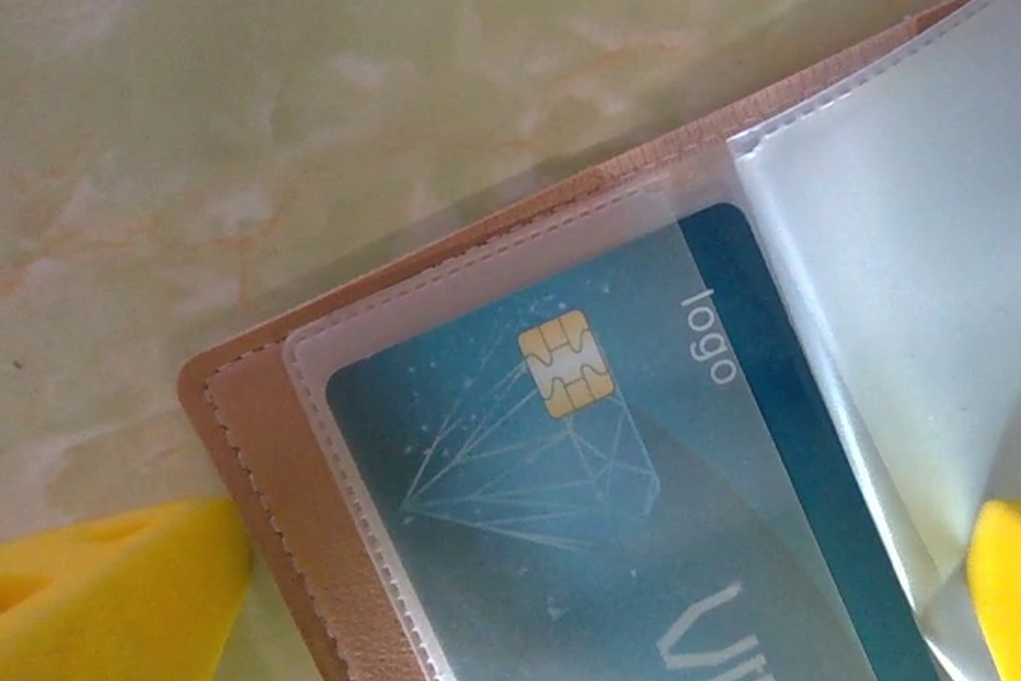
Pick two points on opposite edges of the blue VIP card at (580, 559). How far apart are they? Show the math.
True size ≈ 6.0 cm
Opposite edges: (422, 626), (841, 451)
Size in the image = √((841 − 422)² + (626 − 451)²) = 454 px
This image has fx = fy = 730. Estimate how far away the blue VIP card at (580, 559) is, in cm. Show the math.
Depth = focal length × true size / size in the image = 730 × 6.0 / 454 = 9.6 cm
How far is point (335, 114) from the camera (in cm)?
9.6
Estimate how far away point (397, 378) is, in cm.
9.5
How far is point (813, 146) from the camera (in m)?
0.09
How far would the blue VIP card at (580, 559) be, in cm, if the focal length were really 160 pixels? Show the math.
Depth = focal length × true size / size in the image = 160 × 6.0 / 454 = 2.1 cm
